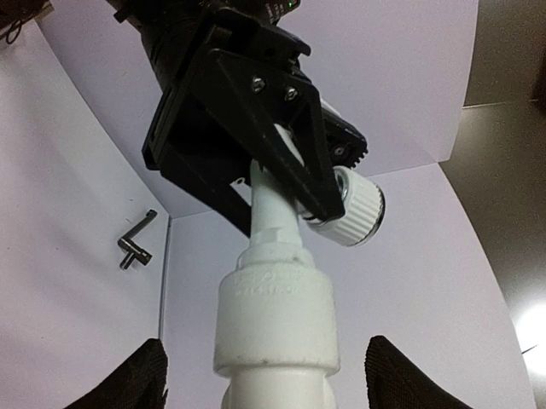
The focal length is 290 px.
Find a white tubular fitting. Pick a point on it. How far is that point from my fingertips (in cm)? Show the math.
Where the fingertips would meet: at (273, 351), depth ≈ 9.4 cm
White tubular fitting: at (275, 351), depth ≈ 6.5 cm
Forward = object depth - fingertip depth = 6.5 - 9.4 = -2.9 cm
Right of the fingertips ≈ 0.0 cm
Down from the fingertips ≈ -1.6 cm
Distance = √(forward² + right² + down²) = √((-2.9)² + 0.0² + (-1.6)²) = 3.3 cm
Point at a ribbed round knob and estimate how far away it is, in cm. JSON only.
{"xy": [357, 226], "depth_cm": 13.6}
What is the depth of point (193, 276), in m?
0.827
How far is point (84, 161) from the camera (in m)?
0.550
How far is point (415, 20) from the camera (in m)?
0.510
